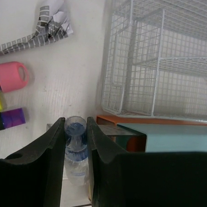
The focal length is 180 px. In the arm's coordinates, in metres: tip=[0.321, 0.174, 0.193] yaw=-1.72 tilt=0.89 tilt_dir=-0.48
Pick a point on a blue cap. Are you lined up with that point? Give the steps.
Blue cap: pixel (75, 127)
Where the gripper would land if it went straight down: (76, 121)
Error right in the picture ≈ -0.007 m
Error up in the picture ≈ -0.001 m
Picture right, in the arm's axes = (cos(yaw), sin(yaw)) = (cos(-1.72), sin(-1.72)) = (-0.149, -0.989)
Picture up, in the arm's axes = (-sin(yaw), cos(yaw)) = (0.989, -0.149)
Move = error right × picture right + error up × picture up = -0.007 × (-0.149, -0.989) + (-0.001) × (0.989, -0.149) = (0.000, 0.007) m
New position = tip + move = (0.321, 0.174) + (0.000, 0.007) = (0.321, 0.181) m
Length of the move = √(0.000² + 0.007²) = 0.007 m
Lined up (within 0.02 m)? 0.007 < 0.02, so yes
